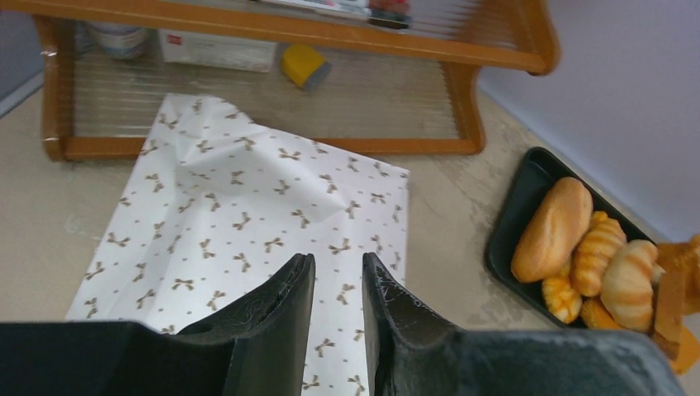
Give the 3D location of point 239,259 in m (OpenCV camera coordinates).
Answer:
(-0.106, 0.053, 0.327)

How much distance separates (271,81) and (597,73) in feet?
1.446

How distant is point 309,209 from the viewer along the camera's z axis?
311 mm

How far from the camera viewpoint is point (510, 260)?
19.53 inches

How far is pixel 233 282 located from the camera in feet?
1.059

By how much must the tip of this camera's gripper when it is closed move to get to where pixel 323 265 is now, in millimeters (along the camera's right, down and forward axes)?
(-19, 31, 159)

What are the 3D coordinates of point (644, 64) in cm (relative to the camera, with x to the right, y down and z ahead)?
(37.0, -17.6, 45.0)

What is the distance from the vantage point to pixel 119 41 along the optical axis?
339 mm

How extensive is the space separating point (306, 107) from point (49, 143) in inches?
10.08

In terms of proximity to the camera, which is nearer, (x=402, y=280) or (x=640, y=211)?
(x=402, y=280)

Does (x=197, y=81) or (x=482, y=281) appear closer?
(x=197, y=81)

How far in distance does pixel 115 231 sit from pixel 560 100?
2.001 ft

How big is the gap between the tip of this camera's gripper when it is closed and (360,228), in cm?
16.4

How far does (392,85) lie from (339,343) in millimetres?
356

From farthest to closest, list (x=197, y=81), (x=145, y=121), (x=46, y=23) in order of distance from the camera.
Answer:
(x=197, y=81)
(x=145, y=121)
(x=46, y=23)

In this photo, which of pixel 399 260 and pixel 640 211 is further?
pixel 640 211

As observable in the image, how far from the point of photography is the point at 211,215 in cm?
32.4

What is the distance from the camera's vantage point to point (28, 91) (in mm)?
339

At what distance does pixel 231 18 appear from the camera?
261 millimetres

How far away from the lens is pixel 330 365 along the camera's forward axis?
298mm

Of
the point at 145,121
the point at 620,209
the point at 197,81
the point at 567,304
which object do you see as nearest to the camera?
the point at 145,121

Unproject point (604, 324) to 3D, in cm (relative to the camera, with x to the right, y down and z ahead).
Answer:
(32.8, 16.1, 46.2)

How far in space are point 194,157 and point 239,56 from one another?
6.06 inches

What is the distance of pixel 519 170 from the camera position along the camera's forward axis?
537mm

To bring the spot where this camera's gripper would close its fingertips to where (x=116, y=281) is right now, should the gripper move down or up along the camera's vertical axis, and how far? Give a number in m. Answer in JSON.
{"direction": "down", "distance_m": 0.047}

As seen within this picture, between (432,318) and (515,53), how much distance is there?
0.386 metres

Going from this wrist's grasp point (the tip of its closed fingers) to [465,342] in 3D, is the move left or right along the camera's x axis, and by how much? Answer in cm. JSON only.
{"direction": "right", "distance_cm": 1.7}
